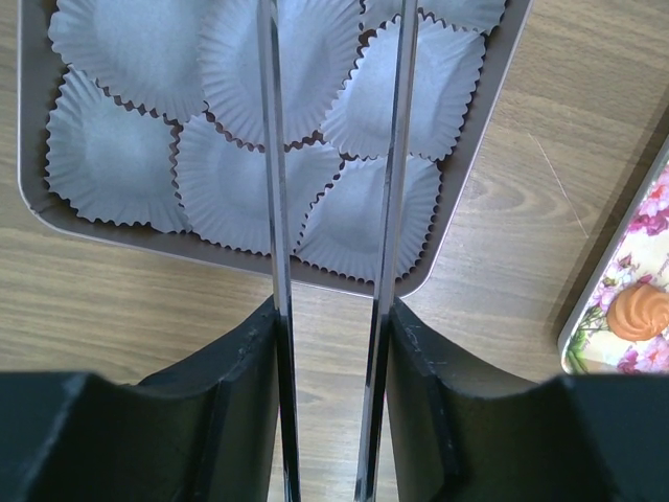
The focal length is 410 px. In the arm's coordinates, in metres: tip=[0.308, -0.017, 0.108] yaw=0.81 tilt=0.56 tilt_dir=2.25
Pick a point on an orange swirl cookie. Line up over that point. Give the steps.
Orange swirl cookie: pixel (638, 316)
Spot straight below the gripper: (322, 238)
Offset right in the image ≈ 0.208 m
Offset up in the image ≈ -0.063 m
Image right, in the arm's axes = (cos(yaw), sin(yaw)) = (cos(0.81), sin(0.81)) = (0.689, 0.724)
Image up, in the arm's axes = (-sin(yaw), cos(yaw)) = (-0.724, 0.689)
Move = offset right × image right + offset up × image up = 0.208 × (0.689, 0.724) + (-0.063) × (-0.724, 0.689) = (0.189, 0.107) m
Goal = tip + move = (0.308, -0.017) + (0.189, 0.107) = (0.497, 0.090) m
Length of the move = √(0.189² + 0.107²) = 0.217 m
Lined up before the move (within 0.02 m)? 0.217 ≥ 0.02, so no
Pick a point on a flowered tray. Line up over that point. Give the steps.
Flowered tray: pixel (635, 258)
Spot straight below the gripper: (322, 238)
Offset right in the image ≈ 0.206 m
Offset up in the image ≈ -0.026 m
Image right, in the arm's axes = (cos(yaw), sin(yaw)) = (cos(0.81), sin(0.81)) = (0.689, 0.724)
Image up, in the arm's axes = (-sin(yaw), cos(yaw)) = (-0.724, 0.689)
Move = offset right × image right + offset up × image up = 0.206 × (0.689, 0.724) + (-0.026) × (-0.724, 0.689) = (0.161, 0.131) m
Goal = tip + move = (0.308, -0.017) + (0.161, 0.131) = (0.469, 0.114) m
Length of the move = √(0.161² + 0.131²) = 0.208 m
Lined up before the move (within 0.02 m)? 0.208 ≥ 0.02, so no
